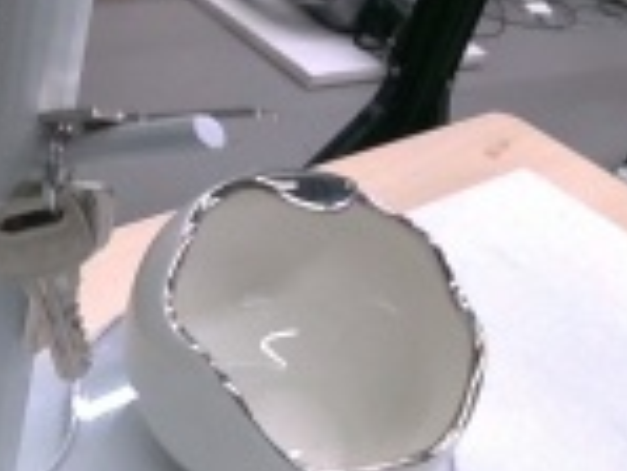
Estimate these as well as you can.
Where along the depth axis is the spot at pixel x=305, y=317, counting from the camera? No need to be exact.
0.40 meters
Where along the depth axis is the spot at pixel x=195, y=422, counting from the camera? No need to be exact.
0.31 meters
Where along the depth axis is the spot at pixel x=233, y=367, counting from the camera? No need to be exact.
0.38 meters
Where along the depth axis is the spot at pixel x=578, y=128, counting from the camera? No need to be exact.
2.46 meters
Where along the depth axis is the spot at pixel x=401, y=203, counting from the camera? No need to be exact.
0.63 meters
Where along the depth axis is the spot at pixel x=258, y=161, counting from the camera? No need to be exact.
1.84 meters
